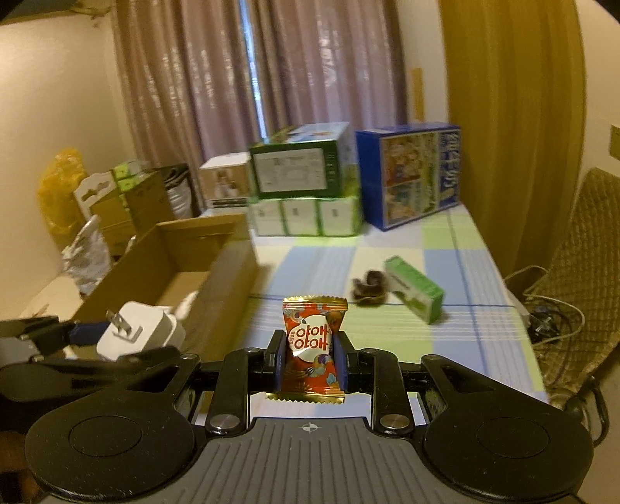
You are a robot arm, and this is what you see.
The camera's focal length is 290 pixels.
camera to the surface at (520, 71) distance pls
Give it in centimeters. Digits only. 50.2
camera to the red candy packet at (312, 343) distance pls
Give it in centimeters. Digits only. 13.9
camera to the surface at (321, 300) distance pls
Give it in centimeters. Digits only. 16.0
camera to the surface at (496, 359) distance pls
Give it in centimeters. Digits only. 34.2
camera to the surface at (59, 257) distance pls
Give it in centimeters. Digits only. 133.1
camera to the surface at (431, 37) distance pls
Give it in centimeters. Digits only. 60.7
